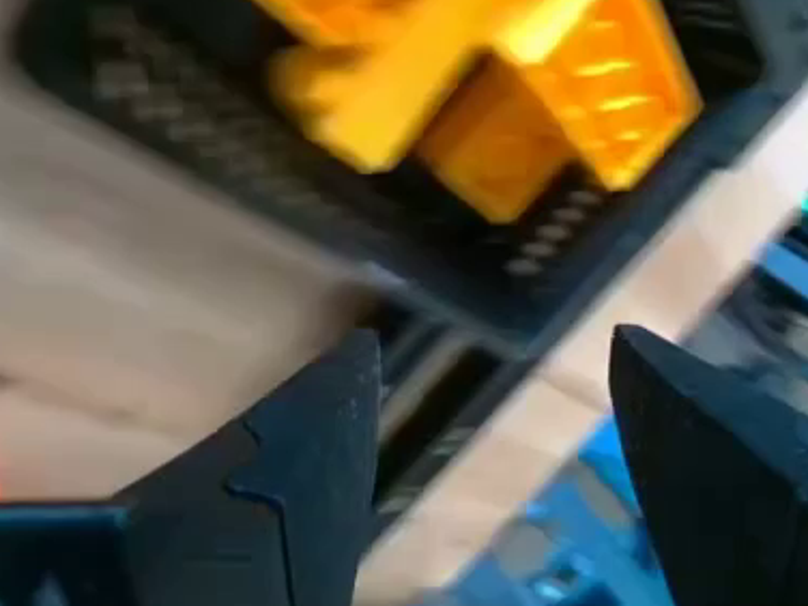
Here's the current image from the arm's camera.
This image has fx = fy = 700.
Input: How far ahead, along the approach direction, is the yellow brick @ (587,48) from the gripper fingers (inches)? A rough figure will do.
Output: Roughly 3 inches.
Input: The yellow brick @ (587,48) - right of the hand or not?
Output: yep
